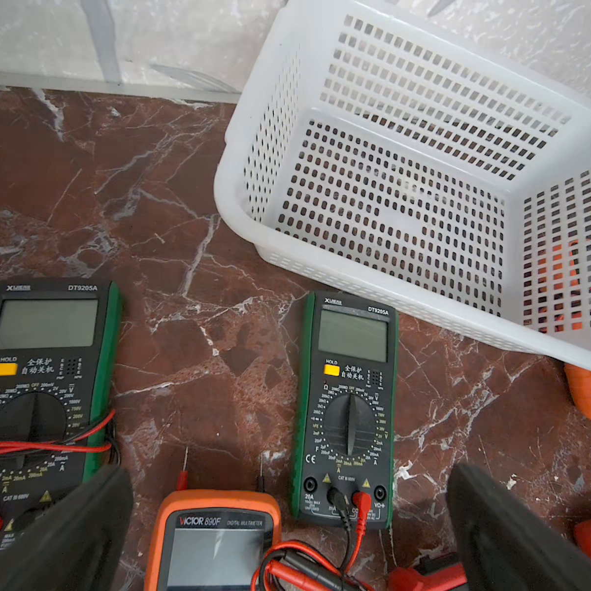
[INFO] left-right and up-down from the gripper axis to the orange meter at <216, 530>: 4.5 centimetres to the left; 13.3 centimetres down
[INFO] forward reach from fingertips to the green-edged black multimeter at <351, 327>: 18.6 centimetres
[INFO] the orange meter at <216, 530> distance along gripper axis: 6.2 centimetres
[INFO] wrist-cam end effector alignment to the basket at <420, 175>: 15.5 centimetres to the right; 2.8 centimetres up
[INFO] fingertips to the basket along approach axis: 34.4 centimetres
[INFO] side offset from the gripper to the green-edged black multimeter at <351, 327>: 5.5 centimetres to the right
